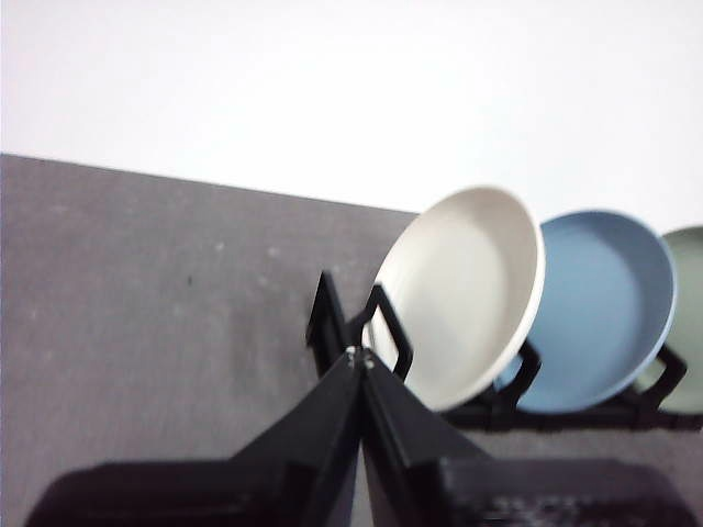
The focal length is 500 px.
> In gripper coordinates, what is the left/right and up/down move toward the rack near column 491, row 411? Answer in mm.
right 114 millimetres / down 199 millimetres
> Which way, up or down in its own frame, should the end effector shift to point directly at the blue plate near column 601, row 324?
down
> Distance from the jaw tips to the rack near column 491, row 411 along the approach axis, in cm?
24.6 centimetres
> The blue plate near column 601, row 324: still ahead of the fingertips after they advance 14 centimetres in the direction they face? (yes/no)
yes
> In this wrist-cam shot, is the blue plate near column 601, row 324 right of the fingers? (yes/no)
yes
